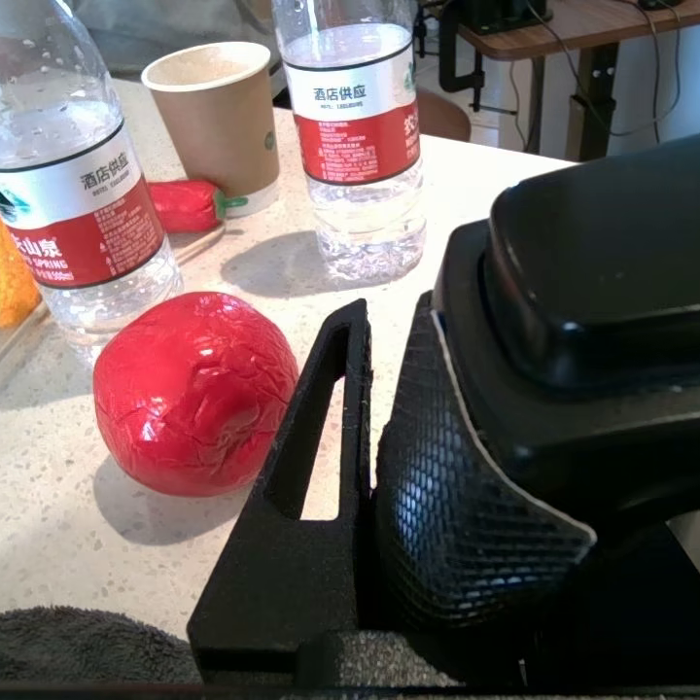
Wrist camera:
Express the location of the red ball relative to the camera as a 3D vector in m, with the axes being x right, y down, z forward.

-0.062, 0.004, 0.225

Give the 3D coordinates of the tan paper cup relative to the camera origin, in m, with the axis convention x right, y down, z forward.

-0.106, -0.178, 0.401

